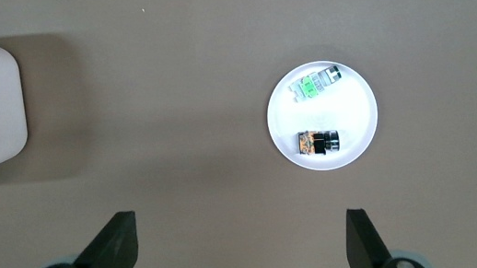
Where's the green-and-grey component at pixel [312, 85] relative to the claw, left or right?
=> right
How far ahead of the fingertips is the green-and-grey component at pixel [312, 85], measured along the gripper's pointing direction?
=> about 16.6 inches
